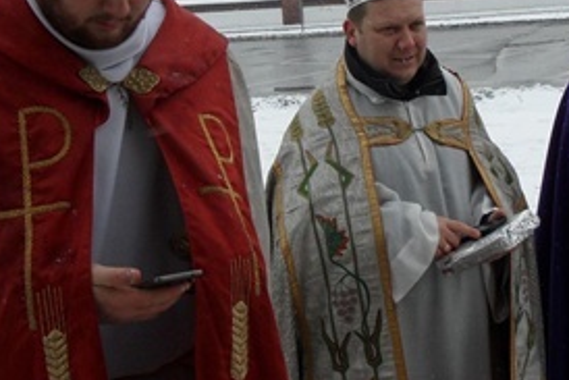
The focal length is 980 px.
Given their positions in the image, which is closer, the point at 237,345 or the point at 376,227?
the point at 237,345

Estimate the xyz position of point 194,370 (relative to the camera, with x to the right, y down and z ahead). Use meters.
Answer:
(-0.19, 0.39, 2.17)

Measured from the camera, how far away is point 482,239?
2.82 meters

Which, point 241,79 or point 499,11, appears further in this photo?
point 499,11

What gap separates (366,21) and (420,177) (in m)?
0.53

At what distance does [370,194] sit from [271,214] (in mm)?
353

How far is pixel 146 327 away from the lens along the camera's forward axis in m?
2.12

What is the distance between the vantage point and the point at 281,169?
3.20 meters

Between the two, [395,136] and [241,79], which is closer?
[241,79]

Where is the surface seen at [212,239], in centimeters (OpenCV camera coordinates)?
(-14, 10, 200)

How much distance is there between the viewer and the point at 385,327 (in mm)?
3046

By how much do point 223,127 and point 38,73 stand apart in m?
0.44

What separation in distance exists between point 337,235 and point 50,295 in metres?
1.32

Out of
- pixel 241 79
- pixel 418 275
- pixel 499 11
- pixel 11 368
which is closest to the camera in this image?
pixel 11 368

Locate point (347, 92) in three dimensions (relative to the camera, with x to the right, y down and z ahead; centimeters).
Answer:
(21, -32, 317)

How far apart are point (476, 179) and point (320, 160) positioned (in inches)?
21.7

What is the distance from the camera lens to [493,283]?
3.25 m

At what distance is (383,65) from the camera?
3.11 meters

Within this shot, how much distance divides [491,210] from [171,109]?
4.65 feet

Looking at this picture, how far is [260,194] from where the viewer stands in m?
2.32

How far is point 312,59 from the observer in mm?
21513

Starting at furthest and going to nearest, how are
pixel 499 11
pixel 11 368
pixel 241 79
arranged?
pixel 499 11 → pixel 241 79 → pixel 11 368

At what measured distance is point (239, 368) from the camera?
2.07 m
